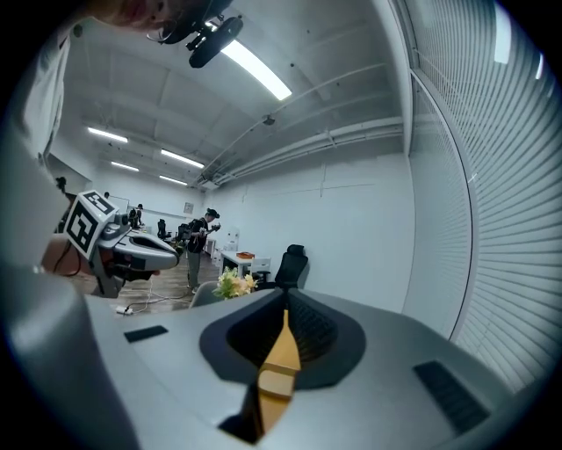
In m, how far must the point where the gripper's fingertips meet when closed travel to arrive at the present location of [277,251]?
2.585

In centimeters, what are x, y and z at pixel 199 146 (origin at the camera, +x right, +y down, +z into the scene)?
(-268.4, -247.5, 346.1)

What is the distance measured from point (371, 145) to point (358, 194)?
0.889 metres

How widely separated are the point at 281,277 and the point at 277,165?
8.309ft

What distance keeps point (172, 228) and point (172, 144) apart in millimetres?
4136

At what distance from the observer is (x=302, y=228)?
7.651 ft

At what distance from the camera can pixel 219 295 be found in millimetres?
523

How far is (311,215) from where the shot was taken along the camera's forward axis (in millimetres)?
2263

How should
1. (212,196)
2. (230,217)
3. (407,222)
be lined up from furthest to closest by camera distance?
1. (212,196)
2. (230,217)
3. (407,222)

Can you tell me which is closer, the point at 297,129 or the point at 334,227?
the point at 334,227

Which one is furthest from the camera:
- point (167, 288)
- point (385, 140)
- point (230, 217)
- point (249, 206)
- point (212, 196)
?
point (212, 196)

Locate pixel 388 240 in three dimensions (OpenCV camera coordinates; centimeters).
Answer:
(128.2, 20.2, 137.8)

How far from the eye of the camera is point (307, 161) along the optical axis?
253.7 centimetres

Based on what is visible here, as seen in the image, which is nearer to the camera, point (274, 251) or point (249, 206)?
point (274, 251)

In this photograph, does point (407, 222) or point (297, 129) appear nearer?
point (407, 222)

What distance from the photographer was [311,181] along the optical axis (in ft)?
7.832

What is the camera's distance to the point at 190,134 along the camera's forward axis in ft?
9.632

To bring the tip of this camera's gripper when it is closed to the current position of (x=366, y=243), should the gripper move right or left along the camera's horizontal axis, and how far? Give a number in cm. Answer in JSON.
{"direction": "right", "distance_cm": 109.2}

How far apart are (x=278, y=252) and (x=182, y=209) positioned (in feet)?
20.166

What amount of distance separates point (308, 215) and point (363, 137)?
1470 mm

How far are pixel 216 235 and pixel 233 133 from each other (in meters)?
3.584

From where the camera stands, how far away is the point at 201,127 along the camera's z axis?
2.713 meters

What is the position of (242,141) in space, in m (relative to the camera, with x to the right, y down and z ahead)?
(-1.117, -2.248, 3.175)

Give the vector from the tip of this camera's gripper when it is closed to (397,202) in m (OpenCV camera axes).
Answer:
(1.445, -0.324, 1.267)

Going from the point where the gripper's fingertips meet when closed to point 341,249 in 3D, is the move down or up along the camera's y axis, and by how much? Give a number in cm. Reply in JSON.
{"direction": "down", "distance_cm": 31.0}

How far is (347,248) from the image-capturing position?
1746 mm

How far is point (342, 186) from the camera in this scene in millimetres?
1959
